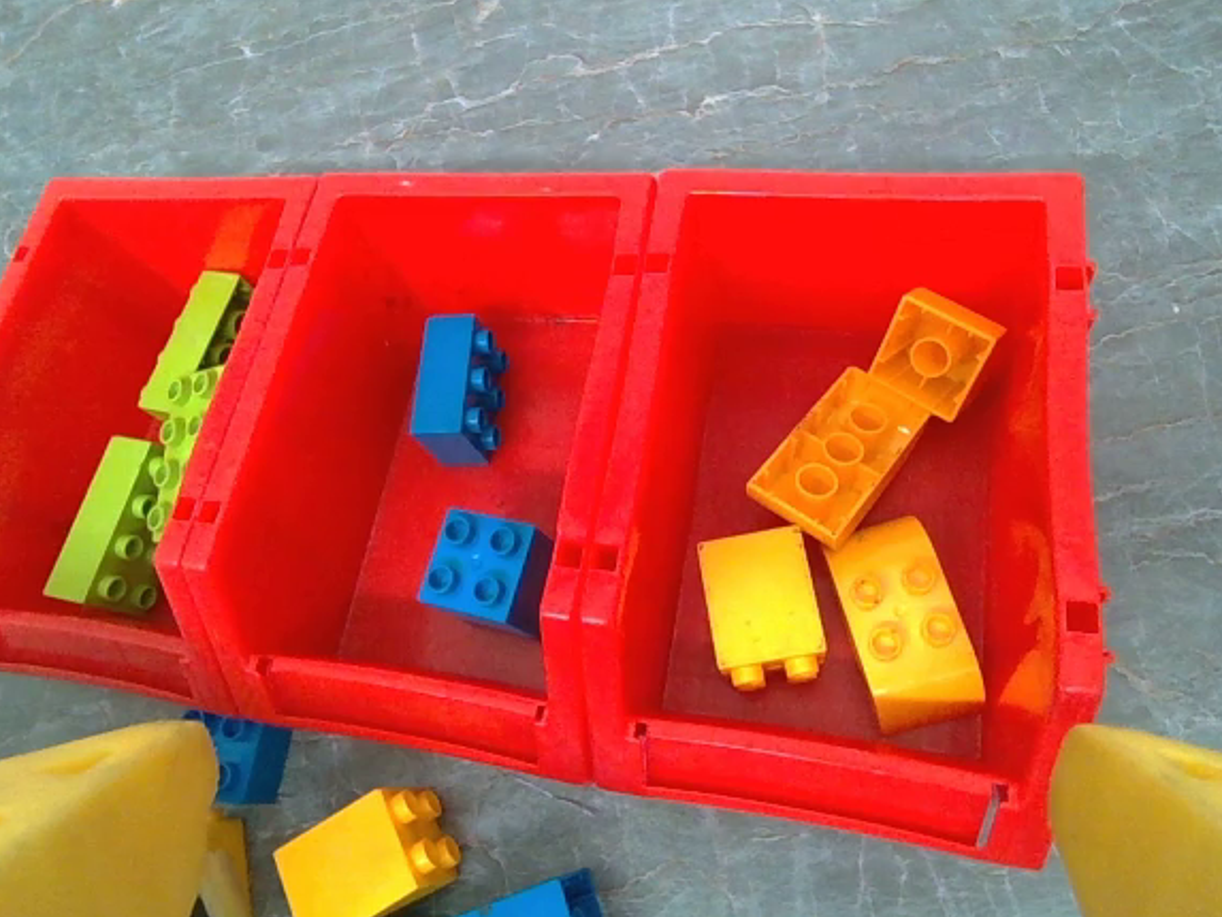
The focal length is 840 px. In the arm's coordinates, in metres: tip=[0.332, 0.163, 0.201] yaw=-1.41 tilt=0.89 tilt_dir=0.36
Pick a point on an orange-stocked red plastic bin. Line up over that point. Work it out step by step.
Orange-stocked red plastic bin: pixel (779, 276)
Going straight down, the gripper lands at: (763, 791)
Error right in the picture ≈ 0.016 m
Error up in the picture ≈ 0.156 m
Picture right, in the arm's axes = (cos(yaw), sin(yaw)) = (cos(-1.41), sin(-1.41)) = (0.160, -0.987)
Picture up, in the arm's axes = (-sin(yaw), cos(yaw)) = (0.987, 0.160)
Move = error right × picture right + error up × picture up = 0.016 × (0.160, -0.987) + 0.156 × (0.987, 0.160) = (0.157, 0.009) m
New position = tip + move = (0.332, 0.163) + (0.157, 0.009) = (0.489, 0.172) m
Length of the move = √(0.157² + 0.009²) = 0.157 m
Lined up to begin with (within 0.02 m)? 0.157 ≥ 0.02, so no
